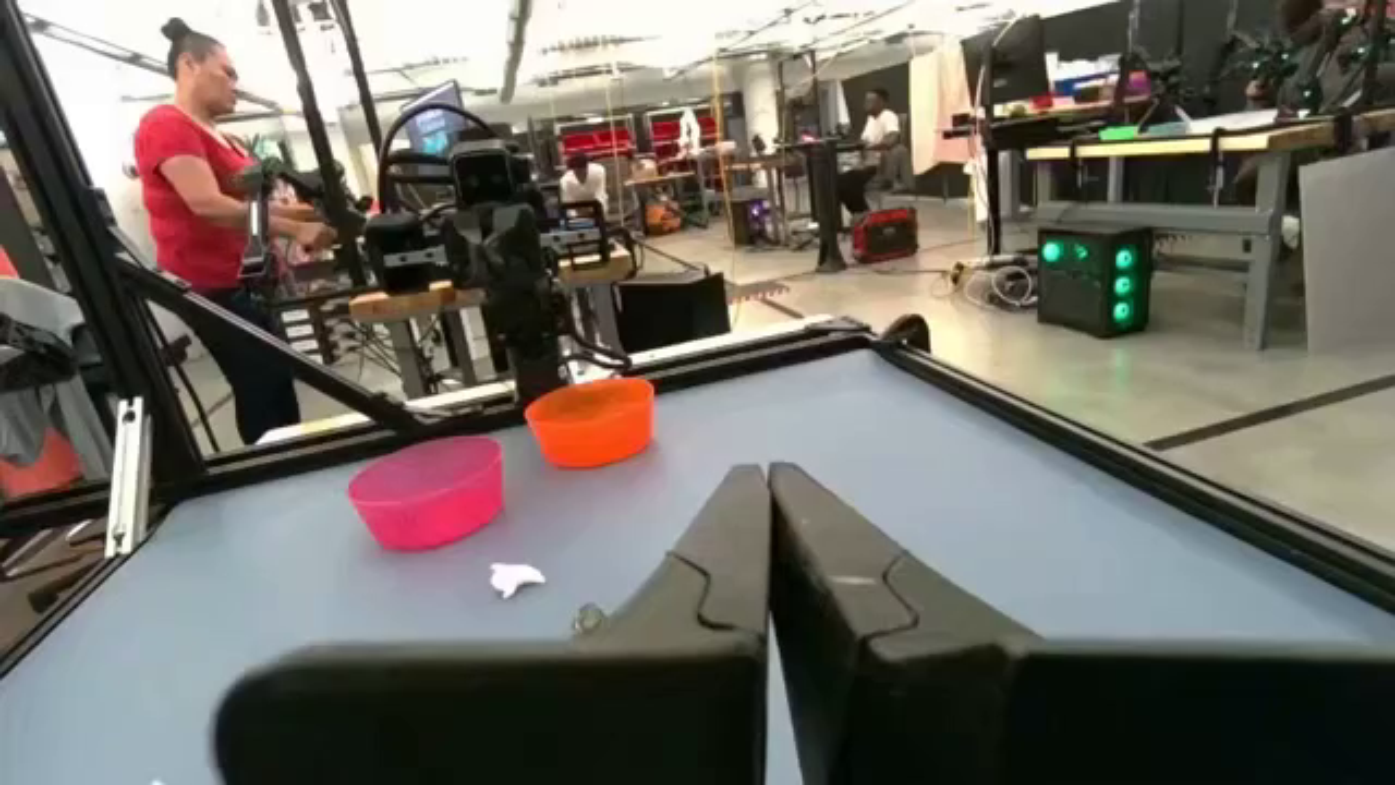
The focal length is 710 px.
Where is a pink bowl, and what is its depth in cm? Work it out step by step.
Location: (432, 515)
Edge pixels: (363, 517), (502, 471)
Span in the image = sqrt((502 - 363)^2 + (517 - 471)^2) = 146 px
True span ≈ 10.0 cm
Depth = focal length * true span / span in the image = 710 * 10.0 / 146 = 48.6 cm
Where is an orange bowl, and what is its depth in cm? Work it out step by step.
Location: (602, 437)
Edge pixels: (534, 435), (652, 413)
Span in the image = sqrt((652 - 534)^2 + (435 - 413)^2) = 120 px
True span ≈ 10.1 cm
Depth = focal length * true span / span in the image = 710 * 10.1 / 120 = 59.8 cm
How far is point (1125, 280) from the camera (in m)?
3.127
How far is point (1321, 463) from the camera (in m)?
1.982
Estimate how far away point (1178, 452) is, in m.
2.166
